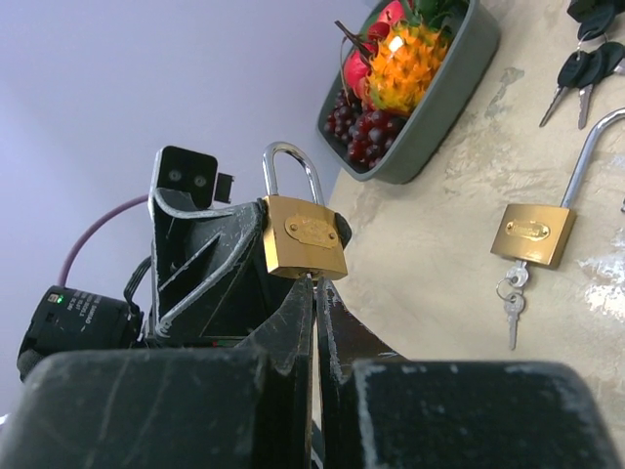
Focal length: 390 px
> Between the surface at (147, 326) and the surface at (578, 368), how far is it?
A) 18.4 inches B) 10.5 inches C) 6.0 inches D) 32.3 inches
B
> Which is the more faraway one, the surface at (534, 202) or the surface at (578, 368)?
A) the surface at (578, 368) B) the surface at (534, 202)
B
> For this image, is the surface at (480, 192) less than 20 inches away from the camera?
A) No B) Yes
B
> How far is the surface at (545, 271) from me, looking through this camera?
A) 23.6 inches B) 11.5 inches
B
